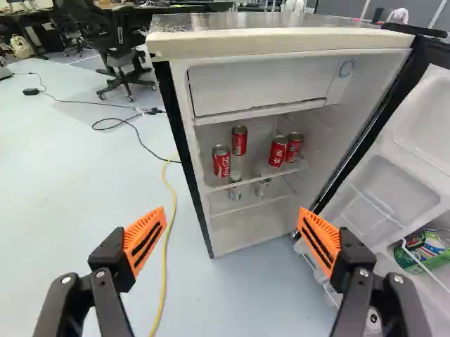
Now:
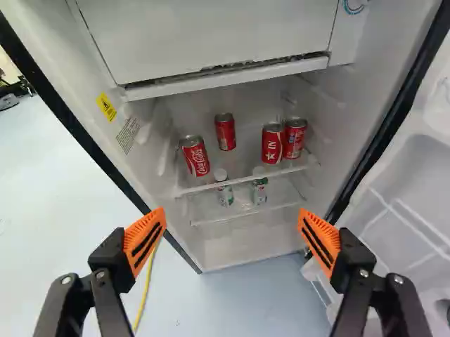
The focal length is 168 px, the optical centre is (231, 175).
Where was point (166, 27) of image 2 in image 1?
[238, 83]
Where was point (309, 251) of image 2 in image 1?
[298, 234]
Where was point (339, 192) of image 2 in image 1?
[323, 187]
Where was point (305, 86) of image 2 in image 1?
hidden
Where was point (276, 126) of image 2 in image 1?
[282, 139]
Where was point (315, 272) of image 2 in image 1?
[304, 247]
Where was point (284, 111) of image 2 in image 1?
[279, 123]
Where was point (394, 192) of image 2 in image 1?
[363, 185]
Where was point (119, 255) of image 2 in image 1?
on the gripper
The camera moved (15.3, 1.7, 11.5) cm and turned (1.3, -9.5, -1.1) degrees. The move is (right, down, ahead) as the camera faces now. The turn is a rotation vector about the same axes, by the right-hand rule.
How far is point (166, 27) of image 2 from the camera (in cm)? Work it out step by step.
Same point in image 1: (238, 83)
Lens distortion: small
Corrected for the turn = (238, 83) rotated by (-1.3, 9.5, 1.1) degrees = (268, 86)
Shift in x = 268 - 166 = 102 px
Pixels from centre = 268 - 231 = 37 px
Depth = (focal length * move right - pixels from centre * move ahead) / shift = (168 * 15.3 - 37 * 11.5) / 102 = (2570.4 - 425.5) / 102 = 2144.9 / 102 = 21.0 cm
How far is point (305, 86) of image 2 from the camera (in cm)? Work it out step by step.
Same point in image 1: hidden, so can't triangulate
Depth by eye: about 42.9 cm
